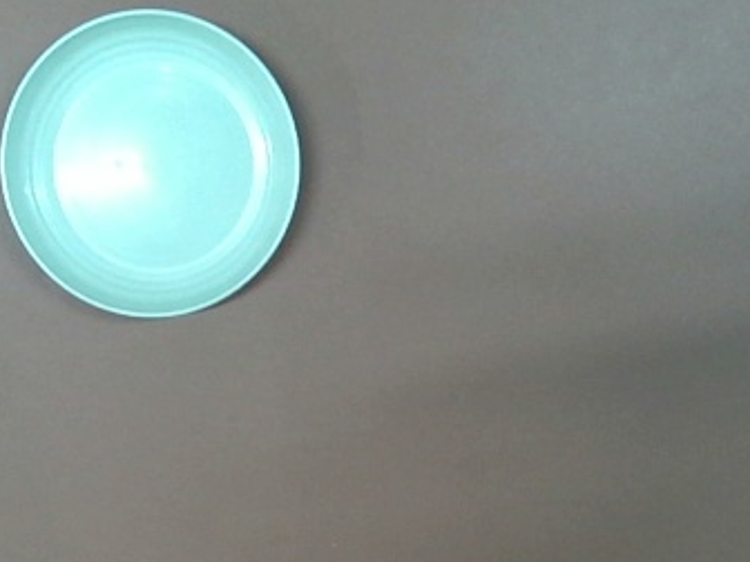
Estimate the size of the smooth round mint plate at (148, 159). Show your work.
Physical size ~ 19.8 cm
Opposite edges: (150, 10), (150, 315)
Size in the image = 315 - 10 = 305 px
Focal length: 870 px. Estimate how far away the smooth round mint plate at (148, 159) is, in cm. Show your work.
Depth = focal length * physical size / size in the image = 870 * 19.8 / 305 = 56.5 cm
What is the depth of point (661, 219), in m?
0.59
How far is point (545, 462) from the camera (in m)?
0.63
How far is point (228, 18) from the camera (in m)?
0.57
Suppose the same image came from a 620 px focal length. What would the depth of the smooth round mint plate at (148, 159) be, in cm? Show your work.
Depth = focal length * physical size / size in the image = 620 * 19.8 / 305 = 40.2 cm
